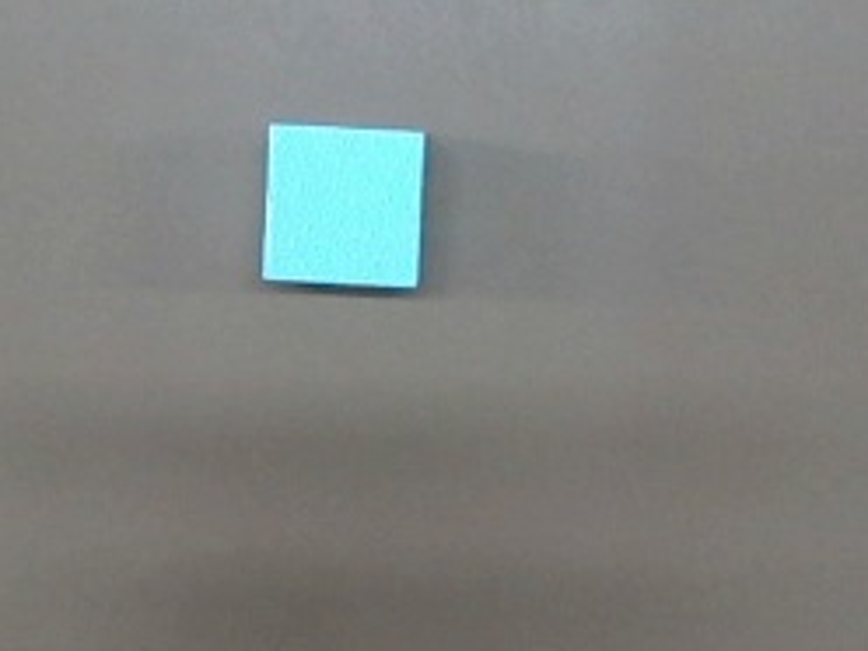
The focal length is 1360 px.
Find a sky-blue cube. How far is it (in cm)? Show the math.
Location: (341, 187)
Opposite edges: (340, 286), (348, 126)
Span in the image = sqrt((348 - 340)^2 + (286 - 126)^2) = 160 px
True span ≈ 6.2 cm
Depth = focal length * true span / span in the image = 1360 * 6.2 / 160 = 52.7 cm
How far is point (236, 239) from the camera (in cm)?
58.2
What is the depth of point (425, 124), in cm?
57.4
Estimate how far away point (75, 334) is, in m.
0.59
